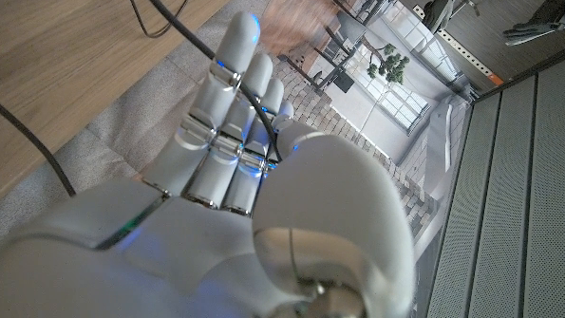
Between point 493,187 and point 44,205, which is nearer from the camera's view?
point 44,205

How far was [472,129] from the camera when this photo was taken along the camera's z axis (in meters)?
1.76

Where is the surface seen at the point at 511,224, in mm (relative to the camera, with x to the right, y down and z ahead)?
(1202, 319, 1163)

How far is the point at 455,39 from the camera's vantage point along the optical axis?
167.3cm

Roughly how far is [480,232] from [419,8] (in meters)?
1.50

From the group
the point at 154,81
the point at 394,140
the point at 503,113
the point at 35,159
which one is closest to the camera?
the point at 35,159

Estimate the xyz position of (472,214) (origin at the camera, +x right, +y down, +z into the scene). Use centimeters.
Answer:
(117.8, 31.7, 136.3)

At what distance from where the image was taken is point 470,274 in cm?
118.6

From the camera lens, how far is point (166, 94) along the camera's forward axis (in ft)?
1.50

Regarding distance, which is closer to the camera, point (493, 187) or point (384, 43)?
point (384, 43)

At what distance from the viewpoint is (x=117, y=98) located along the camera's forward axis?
401 mm

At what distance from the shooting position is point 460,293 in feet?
3.85

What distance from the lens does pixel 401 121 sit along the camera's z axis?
2.327 feet

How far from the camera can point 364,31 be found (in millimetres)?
763

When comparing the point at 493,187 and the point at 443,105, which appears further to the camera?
the point at 493,187

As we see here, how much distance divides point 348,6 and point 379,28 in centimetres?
13.8

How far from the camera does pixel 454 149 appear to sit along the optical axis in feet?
2.46

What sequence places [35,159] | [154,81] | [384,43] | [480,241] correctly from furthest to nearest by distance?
[480,241] → [384,43] → [154,81] → [35,159]

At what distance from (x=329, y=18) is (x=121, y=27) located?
24.43 inches

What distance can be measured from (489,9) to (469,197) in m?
1.20

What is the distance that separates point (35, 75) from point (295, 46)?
568 mm

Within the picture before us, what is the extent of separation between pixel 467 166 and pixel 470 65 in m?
0.77

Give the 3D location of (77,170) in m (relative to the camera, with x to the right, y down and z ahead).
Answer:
(-0.375, 0.019, 0.367)
